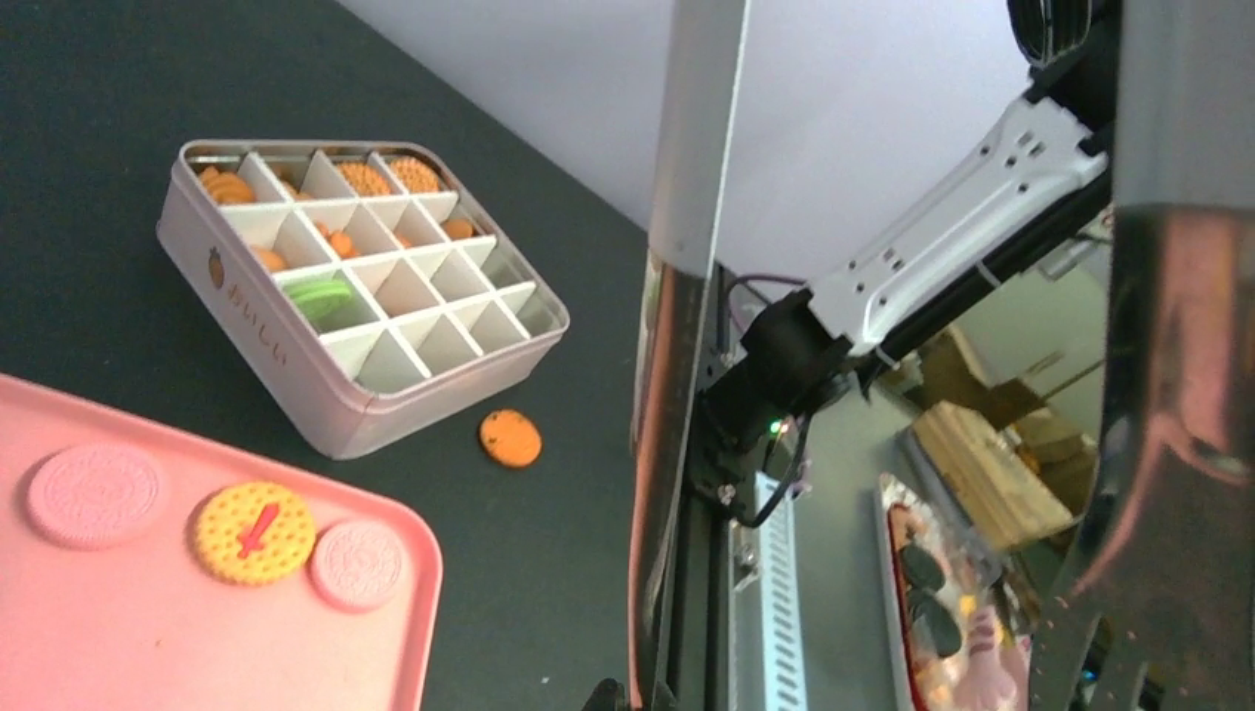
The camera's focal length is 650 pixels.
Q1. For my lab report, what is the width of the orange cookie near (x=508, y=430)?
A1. Roughly 41 mm

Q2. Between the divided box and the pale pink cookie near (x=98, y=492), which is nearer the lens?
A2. The pale pink cookie

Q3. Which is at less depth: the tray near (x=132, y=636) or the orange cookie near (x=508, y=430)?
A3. The tray

